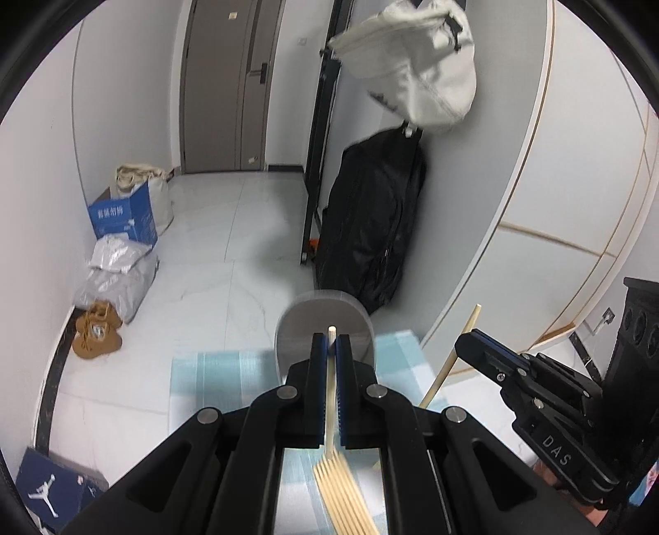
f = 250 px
Looking at this photo, what's the depth of the spot at (344, 218)? Answer: ~548 millimetres.
the camera and the spot at (260, 101) more than 4000 millimetres apart? Answer: No.
Give the depth of the spot at (236, 279) relative to the camera. Answer: ~1124 millimetres.
Could you figure out which of the spot at (153, 426) and the spot at (388, 360) is farther away? Answer: The spot at (153, 426).
From the camera's point of view, is the spot at (407, 207) or the spot at (294, 71) farther away? Answer: The spot at (294, 71).
Give me the direct distance from the spot at (388, 360) to the spot at (407, 207). Answer: ~287 millimetres.
